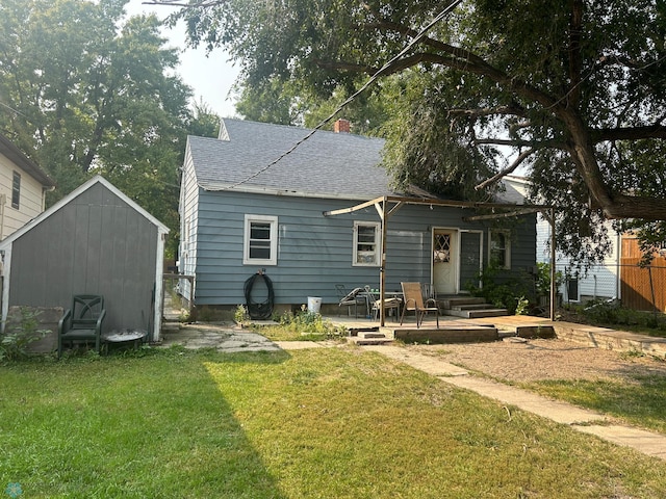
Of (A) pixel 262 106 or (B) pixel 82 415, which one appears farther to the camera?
(A) pixel 262 106

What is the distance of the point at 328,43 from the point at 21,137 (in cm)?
2167

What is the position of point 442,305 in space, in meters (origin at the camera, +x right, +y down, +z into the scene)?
(3.06, 1.55, 12.07)

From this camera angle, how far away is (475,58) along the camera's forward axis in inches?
256

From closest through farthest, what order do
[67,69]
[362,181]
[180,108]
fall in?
[362,181]
[67,69]
[180,108]

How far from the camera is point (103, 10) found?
2516 cm

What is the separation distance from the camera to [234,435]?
349cm

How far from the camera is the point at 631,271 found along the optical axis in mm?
16969

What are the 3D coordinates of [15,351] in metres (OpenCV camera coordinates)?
(-4.41, 1.42, 6.01)

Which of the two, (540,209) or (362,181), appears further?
(362,181)

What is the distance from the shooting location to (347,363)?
6266 millimetres

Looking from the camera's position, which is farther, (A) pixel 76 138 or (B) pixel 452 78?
(A) pixel 76 138

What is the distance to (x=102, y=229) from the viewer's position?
23.0ft

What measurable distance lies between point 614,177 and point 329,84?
6775 millimetres

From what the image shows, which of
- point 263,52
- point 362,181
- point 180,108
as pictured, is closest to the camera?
point 263,52

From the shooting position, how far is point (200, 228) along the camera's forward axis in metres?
10.4

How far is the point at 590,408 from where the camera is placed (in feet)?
15.3

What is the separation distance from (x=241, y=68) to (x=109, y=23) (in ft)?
75.9

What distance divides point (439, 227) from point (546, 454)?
9.81 metres

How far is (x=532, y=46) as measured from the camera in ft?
20.4

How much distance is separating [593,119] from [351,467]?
8380mm

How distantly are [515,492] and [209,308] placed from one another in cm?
885

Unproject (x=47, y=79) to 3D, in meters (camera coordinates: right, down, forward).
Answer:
(-15.19, -9.05, 23.03)
